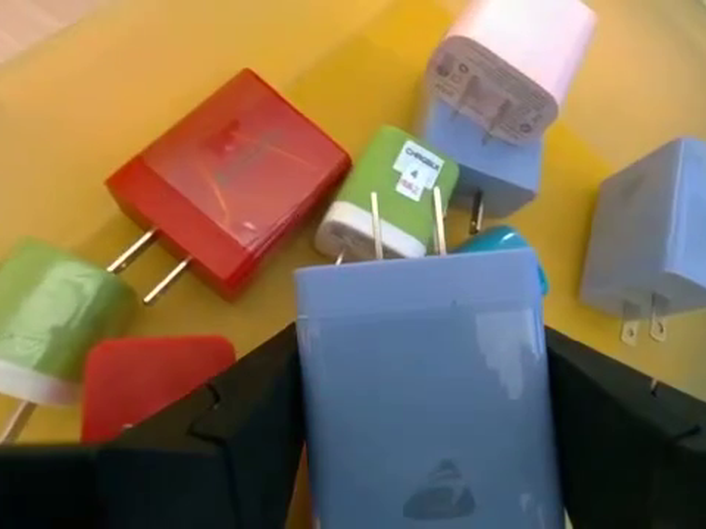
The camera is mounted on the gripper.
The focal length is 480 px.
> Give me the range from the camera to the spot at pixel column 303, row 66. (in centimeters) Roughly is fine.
Estimated at 19 cm.
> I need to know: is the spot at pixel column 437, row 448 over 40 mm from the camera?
yep
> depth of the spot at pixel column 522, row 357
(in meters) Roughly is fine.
Depth: 0.08 m.
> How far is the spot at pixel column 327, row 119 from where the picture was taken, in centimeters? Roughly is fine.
Approximately 18 cm.
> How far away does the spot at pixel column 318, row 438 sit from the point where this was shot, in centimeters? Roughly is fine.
About 8 cm from the camera.
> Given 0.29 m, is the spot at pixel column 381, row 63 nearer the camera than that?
yep
